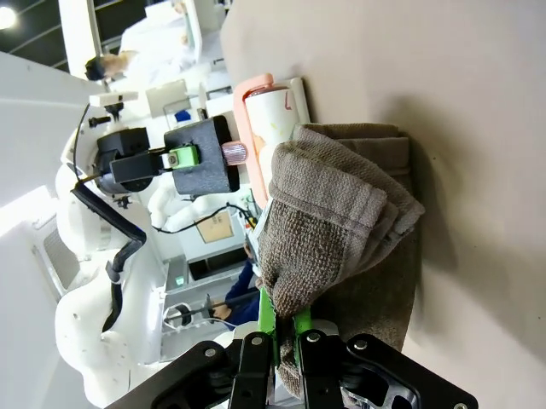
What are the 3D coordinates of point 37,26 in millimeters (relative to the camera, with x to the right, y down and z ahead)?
(-4025, -3143, 3480)

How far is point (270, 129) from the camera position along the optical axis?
27.7cm

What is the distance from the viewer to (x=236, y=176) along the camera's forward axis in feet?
1.140

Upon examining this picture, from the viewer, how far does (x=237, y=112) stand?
299 mm

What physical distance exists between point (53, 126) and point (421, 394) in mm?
3963

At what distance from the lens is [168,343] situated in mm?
4050

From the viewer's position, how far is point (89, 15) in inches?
150.40

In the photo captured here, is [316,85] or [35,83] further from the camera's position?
[35,83]

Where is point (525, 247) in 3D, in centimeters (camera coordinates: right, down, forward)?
(10.1, 1.5, 9.4)

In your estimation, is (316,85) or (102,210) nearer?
(316,85)

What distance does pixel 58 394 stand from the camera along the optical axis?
1.626 meters

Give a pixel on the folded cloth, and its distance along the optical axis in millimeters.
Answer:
(341, 214), 114 millimeters

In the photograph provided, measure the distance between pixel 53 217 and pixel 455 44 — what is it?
324.2cm

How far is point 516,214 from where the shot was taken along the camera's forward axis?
97 millimetres

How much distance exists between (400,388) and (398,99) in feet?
0.457

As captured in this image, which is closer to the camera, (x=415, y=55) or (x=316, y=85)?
(x=415, y=55)

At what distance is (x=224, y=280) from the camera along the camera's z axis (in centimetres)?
516.4
